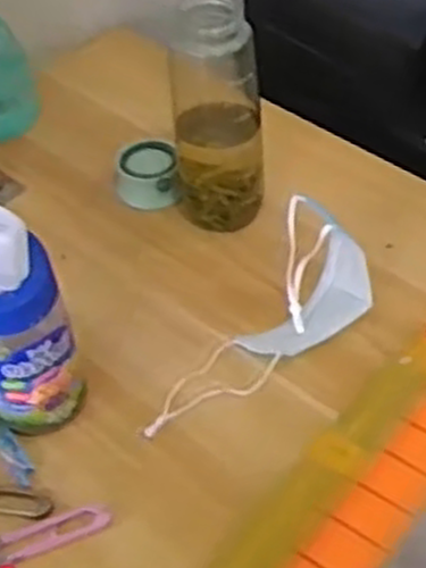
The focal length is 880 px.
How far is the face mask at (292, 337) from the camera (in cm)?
66.1
